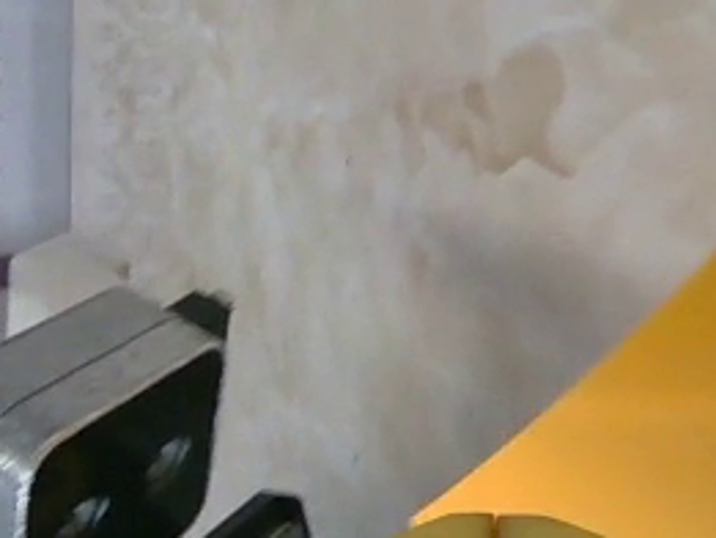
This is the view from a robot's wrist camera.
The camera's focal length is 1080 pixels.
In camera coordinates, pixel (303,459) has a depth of 35.0 cm.
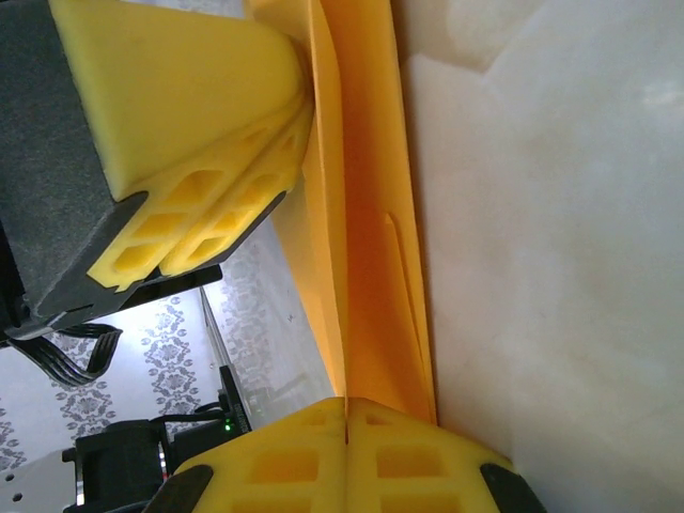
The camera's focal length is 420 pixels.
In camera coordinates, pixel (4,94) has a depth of 7.4 cm.
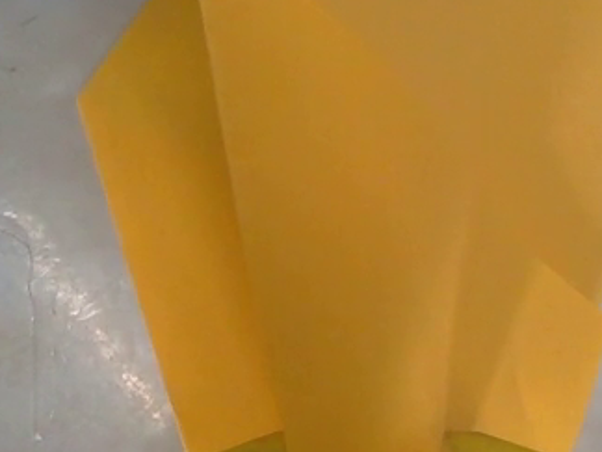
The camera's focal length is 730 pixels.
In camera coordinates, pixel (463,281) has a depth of 9.8 cm.
